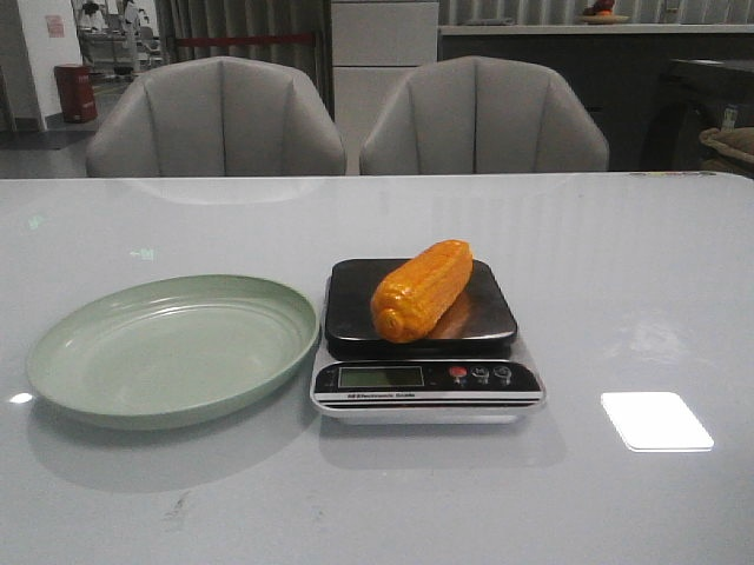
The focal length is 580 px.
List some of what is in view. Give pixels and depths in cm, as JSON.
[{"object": "beige cushion at right", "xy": [728, 150], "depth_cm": 161.5}]
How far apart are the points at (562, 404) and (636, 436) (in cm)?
5.0
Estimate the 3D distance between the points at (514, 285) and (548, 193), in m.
0.344
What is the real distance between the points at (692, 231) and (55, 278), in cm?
72.2
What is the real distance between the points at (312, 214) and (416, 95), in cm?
54.3
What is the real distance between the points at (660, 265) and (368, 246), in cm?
31.7
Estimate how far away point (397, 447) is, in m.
0.355
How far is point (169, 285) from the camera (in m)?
0.500
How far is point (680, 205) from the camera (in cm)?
80.8
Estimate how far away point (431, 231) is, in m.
0.722
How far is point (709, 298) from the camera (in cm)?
53.9
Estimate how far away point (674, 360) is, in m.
0.438
